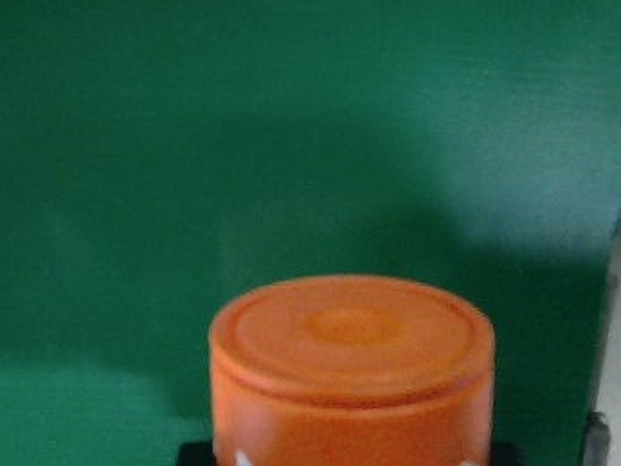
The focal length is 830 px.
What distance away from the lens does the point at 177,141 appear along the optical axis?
0.164m

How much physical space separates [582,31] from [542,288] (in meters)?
0.054

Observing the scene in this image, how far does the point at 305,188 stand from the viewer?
169 mm

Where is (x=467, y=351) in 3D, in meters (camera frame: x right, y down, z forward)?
(0.025, 0.019, 0.136)

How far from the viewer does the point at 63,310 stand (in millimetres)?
172

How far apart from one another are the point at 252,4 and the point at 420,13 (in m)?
0.033

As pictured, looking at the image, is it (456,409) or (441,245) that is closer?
(456,409)

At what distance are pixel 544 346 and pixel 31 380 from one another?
0.109 meters

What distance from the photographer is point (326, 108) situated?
6.51 inches

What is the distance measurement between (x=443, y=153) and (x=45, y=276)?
0.085m

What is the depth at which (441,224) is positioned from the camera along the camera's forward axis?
0.174 m

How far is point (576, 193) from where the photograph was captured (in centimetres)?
17.3

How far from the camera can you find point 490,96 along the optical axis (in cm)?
16.7

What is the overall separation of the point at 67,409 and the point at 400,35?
104 mm

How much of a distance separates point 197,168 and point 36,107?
33mm

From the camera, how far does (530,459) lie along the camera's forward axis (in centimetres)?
19.0

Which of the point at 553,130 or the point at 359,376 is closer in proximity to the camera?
the point at 359,376

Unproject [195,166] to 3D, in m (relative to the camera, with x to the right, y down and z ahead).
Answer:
(-0.023, -0.013, 0.166)

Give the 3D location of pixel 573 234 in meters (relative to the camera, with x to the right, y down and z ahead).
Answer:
(0.055, 0.000, 0.176)

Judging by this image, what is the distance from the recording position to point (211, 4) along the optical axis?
15.8 cm
